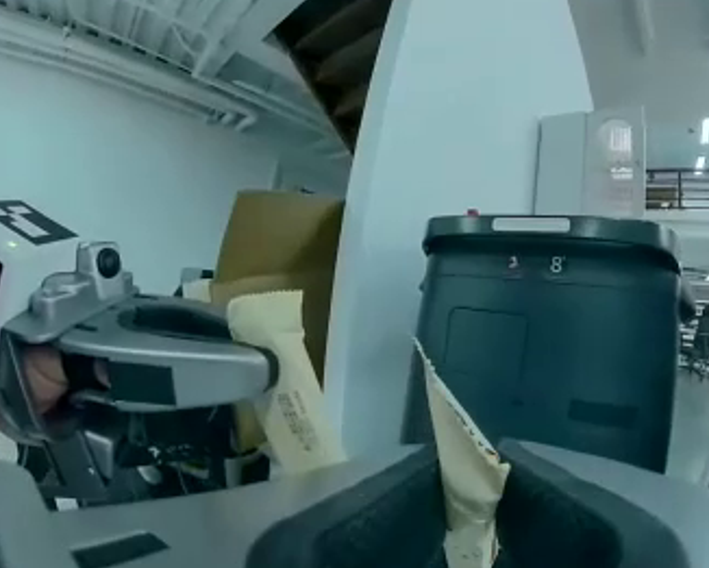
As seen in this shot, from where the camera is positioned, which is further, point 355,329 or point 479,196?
point 479,196

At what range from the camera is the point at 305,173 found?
359.9 cm

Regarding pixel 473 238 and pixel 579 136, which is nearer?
pixel 473 238

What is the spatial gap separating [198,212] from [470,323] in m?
3.06

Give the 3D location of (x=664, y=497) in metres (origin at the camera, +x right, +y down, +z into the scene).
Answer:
(0.064, 0.051, 0.044)

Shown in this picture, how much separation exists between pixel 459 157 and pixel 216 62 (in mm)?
2214

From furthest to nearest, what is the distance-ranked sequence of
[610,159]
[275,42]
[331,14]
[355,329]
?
[275,42] → [331,14] → [610,159] → [355,329]

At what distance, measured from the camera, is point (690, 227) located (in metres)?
2.78

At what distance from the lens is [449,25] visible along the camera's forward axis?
0.92 meters

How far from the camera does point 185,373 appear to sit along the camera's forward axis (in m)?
0.16

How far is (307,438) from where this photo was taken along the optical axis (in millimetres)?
172

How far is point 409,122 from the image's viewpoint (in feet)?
2.86

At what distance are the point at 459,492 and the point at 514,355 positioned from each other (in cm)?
49.6

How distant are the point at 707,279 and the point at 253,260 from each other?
17.273 ft

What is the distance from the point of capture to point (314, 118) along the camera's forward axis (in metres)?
3.07

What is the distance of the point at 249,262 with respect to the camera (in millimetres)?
881

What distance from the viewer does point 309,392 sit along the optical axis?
175 mm

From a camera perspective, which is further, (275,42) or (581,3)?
(581,3)

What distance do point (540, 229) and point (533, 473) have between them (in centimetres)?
46.9

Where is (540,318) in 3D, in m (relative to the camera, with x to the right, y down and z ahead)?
(0.310, 0.062, 0.493)

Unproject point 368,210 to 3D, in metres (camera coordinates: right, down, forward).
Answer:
(0.030, -0.183, 0.822)

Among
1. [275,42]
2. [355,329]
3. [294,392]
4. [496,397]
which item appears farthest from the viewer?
[275,42]

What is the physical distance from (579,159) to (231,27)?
7.306 feet
